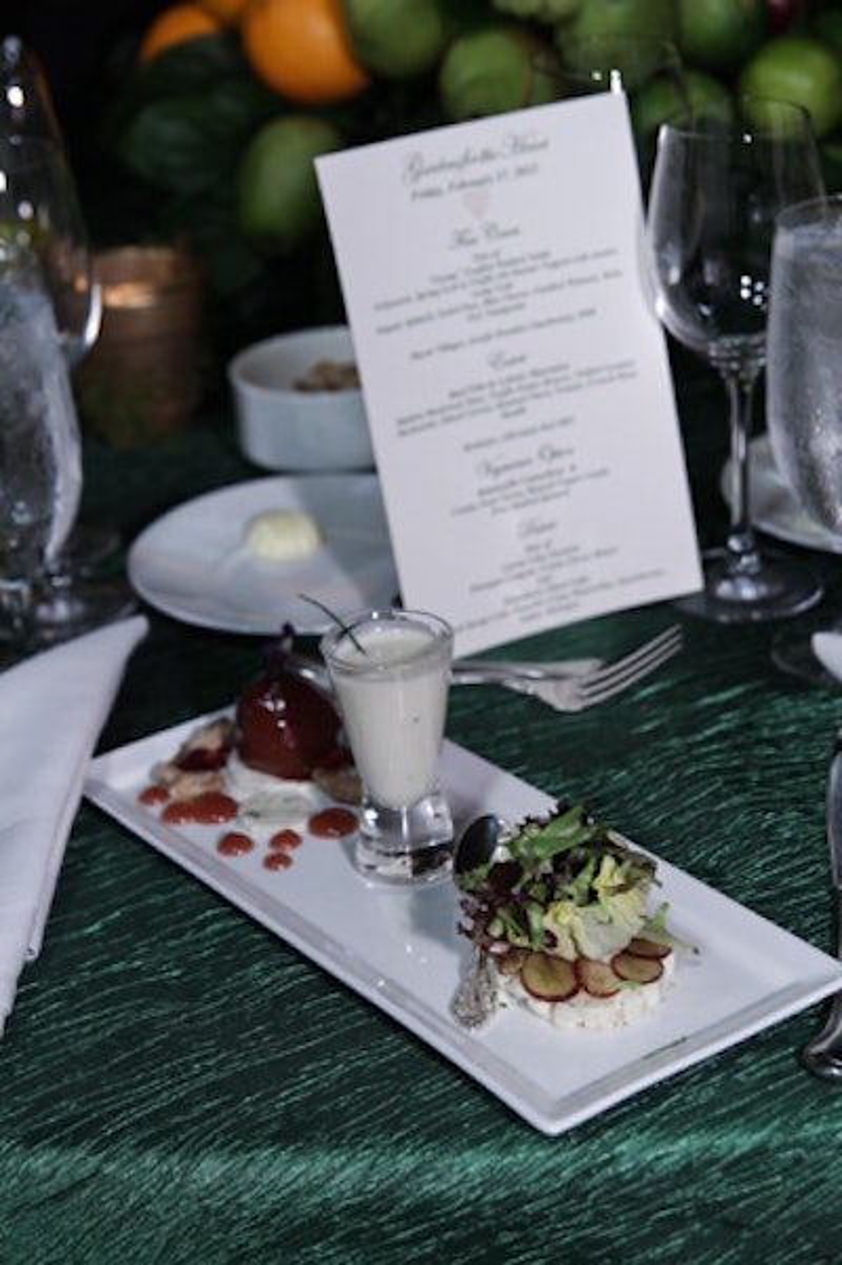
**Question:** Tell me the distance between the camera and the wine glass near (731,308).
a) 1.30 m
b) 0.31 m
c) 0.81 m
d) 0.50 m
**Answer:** a

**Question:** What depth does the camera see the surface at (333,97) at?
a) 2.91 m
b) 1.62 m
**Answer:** b

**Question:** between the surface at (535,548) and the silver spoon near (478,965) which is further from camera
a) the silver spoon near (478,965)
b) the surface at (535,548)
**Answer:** b

